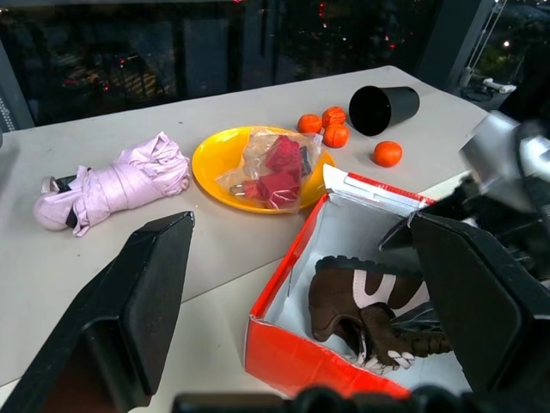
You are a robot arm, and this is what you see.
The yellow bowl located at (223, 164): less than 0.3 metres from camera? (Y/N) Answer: N
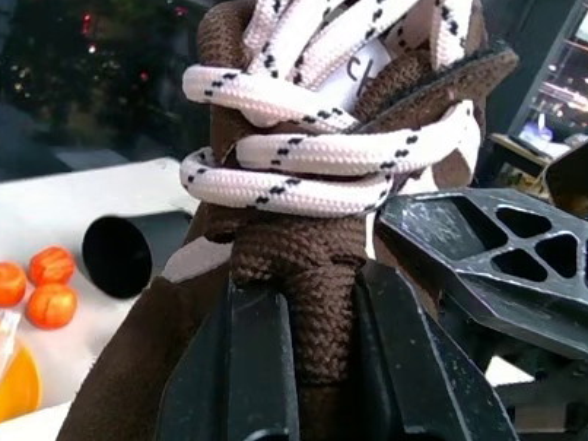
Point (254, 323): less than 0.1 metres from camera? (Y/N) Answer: Y
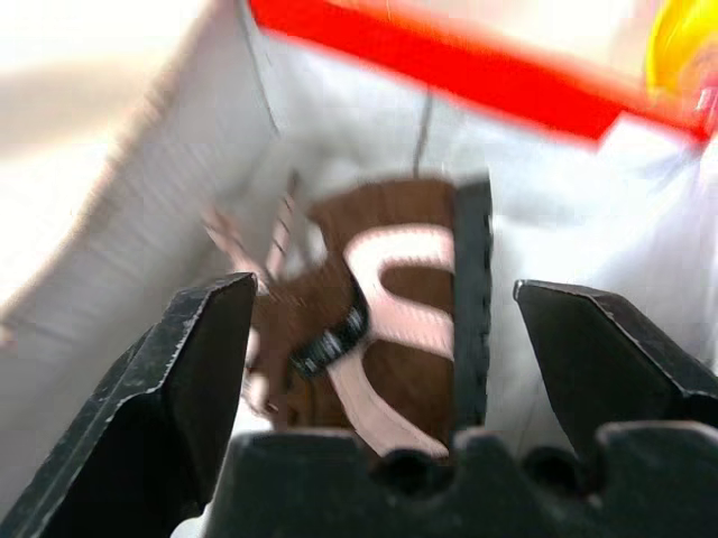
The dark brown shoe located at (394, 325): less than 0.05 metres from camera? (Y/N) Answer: N
